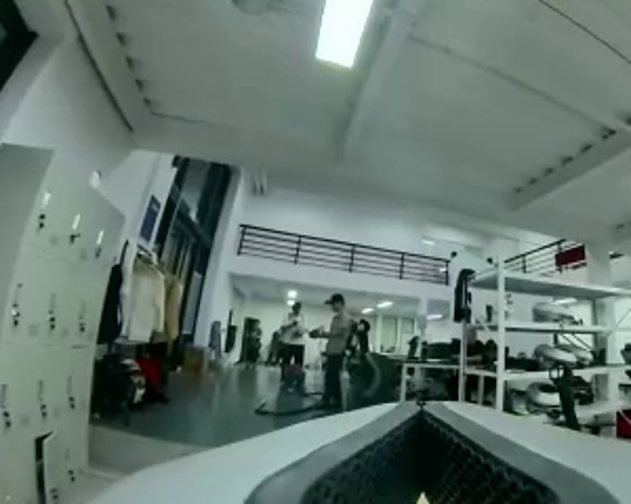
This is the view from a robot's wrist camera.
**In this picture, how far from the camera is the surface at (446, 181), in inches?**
110.5

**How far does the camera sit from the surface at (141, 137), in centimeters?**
271.6

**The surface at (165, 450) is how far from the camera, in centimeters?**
216.5

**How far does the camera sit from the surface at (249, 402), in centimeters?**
391.4

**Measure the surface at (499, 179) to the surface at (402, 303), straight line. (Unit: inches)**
133.0

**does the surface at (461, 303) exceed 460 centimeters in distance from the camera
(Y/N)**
N

